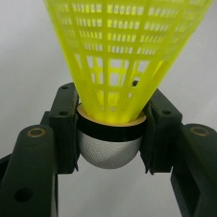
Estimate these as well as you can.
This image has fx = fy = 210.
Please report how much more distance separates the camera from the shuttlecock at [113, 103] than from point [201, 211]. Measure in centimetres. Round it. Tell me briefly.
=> by 2 centimetres
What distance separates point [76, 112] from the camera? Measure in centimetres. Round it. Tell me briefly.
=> Depth: 9 centimetres.
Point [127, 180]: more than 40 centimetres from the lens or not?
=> No.
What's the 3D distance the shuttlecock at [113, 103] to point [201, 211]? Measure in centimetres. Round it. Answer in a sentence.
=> That's roughly 5 centimetres.
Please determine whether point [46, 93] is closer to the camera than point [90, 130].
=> No.
